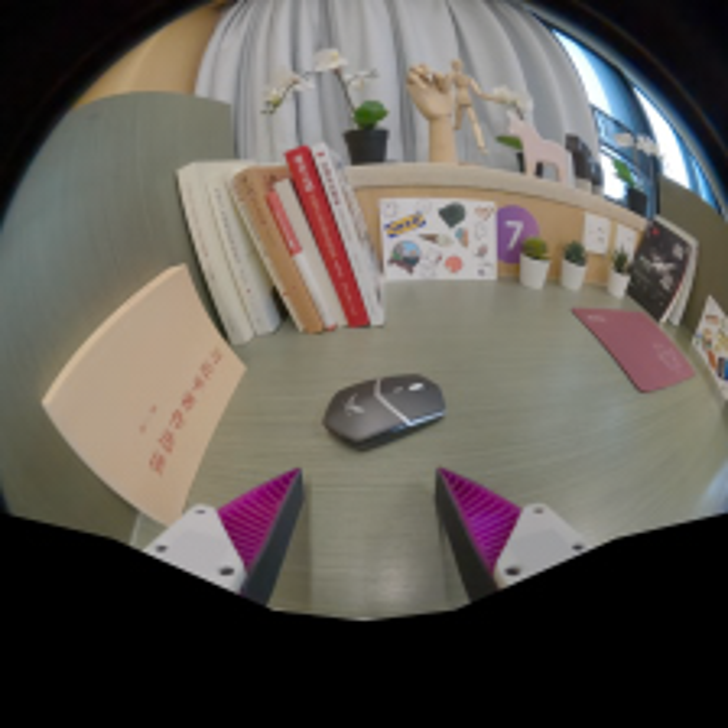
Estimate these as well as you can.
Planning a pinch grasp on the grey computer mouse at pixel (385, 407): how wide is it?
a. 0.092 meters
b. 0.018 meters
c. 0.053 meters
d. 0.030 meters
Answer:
c.
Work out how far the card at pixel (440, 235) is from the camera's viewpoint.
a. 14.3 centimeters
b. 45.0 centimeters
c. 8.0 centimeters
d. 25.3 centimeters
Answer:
b.
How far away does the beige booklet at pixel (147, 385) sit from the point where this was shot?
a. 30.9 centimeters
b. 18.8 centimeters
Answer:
b.
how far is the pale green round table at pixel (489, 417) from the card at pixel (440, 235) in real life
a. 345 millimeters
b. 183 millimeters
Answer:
a.
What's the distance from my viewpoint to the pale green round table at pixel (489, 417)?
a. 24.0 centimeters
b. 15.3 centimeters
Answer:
a.
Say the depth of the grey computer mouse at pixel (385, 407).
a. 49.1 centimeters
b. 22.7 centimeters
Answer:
b.
